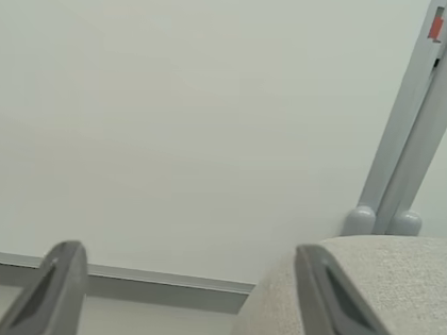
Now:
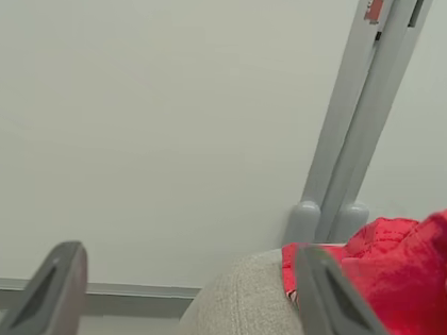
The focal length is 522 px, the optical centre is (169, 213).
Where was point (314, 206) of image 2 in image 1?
[369, 212]
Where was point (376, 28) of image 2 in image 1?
[438, 46]
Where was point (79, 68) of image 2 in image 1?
[162, 73]
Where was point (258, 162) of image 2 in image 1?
[318, 166]
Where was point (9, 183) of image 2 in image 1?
[89, 174]
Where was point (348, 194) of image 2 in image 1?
[403, 202]
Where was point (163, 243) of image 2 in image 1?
[224, 238]
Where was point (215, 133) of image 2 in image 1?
[280, 137]
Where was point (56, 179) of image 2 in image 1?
[132, 172]
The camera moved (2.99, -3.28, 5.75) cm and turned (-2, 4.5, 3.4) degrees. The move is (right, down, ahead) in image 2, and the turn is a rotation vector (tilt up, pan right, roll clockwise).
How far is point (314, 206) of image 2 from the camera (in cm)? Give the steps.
Match in image 1: (369, 212)
Lens distortion: small
Corrected for the turn = (369, 212) rotated by (2, -4.5, -3.4) degrees = (323, 184)
Shift in y = 184 − 206 = -22 px
Pixels from centre = 184 − 213 = -29 px
Depth = (focal length × move down − pixels from centre × move ahead) / shift = (522 × (-3.28) − (-29) × 5.75) / (-22) = (-1712.16 − (-166.75)) / (-22) = -1545.41 / (-22) = 70.2 cm
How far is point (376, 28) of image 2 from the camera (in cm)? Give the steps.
Match in image 1: (438, 46)
Lens distortion: small
Corrected for the turn = (438, 46) rotated by (2, -4.5, -3.4) degrees = (380, 18)
Shift in y = 18 − 28 = -10 px
Pixels from centre = 18 − 213 = -195 px
Depth = (focal length × move down − pixels from centre × move ahead) / shift = (522 × (-3.28) − (-195) × 5.75) / (-10) = (-1712.16 − (-1121.25)) / (-10) = -590.91 / (-10) = 59.1 cm
